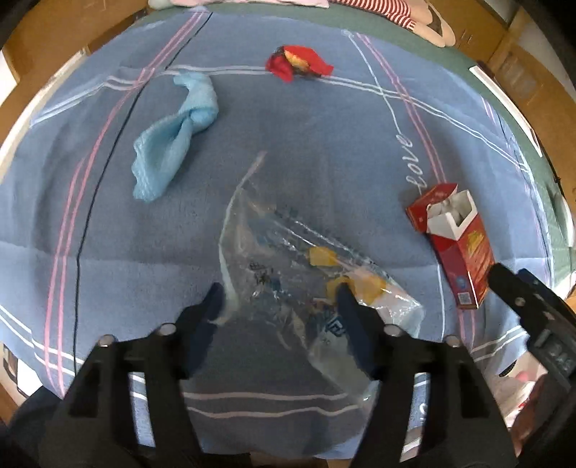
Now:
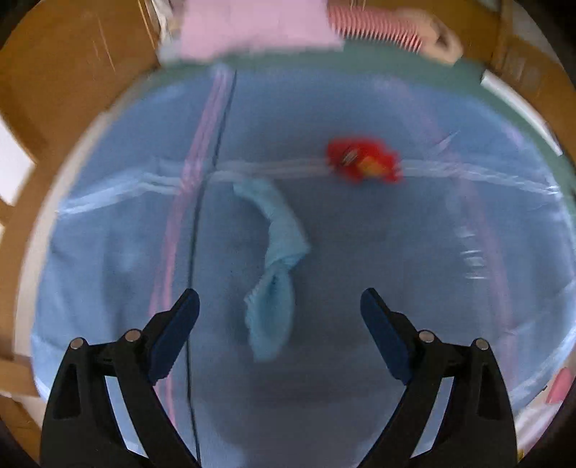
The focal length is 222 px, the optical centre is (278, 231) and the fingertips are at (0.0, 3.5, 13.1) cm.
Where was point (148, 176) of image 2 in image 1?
[110, 78]
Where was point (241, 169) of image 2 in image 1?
[187, 69]
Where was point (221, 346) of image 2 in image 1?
[119, 197]
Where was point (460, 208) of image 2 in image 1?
[398, 122]
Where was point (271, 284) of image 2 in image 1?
[174, 131]
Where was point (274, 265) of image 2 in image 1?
[182, 118]
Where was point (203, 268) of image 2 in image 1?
[128, 135]
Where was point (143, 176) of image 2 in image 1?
[105, 79]
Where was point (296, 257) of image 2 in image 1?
[201, 114]
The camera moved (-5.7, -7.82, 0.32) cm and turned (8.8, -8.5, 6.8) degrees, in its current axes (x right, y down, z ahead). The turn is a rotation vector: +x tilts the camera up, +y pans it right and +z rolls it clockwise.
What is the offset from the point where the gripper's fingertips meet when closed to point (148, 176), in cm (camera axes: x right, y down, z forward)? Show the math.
Same point in image 1: (110, 78)
Lens distortion: too large to triangulate
Estimated depth ≈ 23.1 cm
Right of the camera ≈ -16.0 cm
Down from the camera ≈ -6.8 cm
Offset = (right, down, depth) − fingertips = (-16.0, -6.8, 23.1) − (0.0, 3.5, 13.1) = (-16.0, -10.3, 10.0) cm
Between the fingers? no
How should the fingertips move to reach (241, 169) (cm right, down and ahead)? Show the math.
Same point in image 1: (187, 69)
Lens distortion: too large to triangulate
Estimated depth ≈ 23.0 cm
Right of the camera ≈ -4.0 cm
Down from the camera ≈ -6.7 cm
Offset = (right, down, depth) − fingertips = (-4.0, -6.7, 23.0) − (0.0, 3.5, 13.1) = (-4.0, -10.2, 9.9) cm
Between the fingers? no
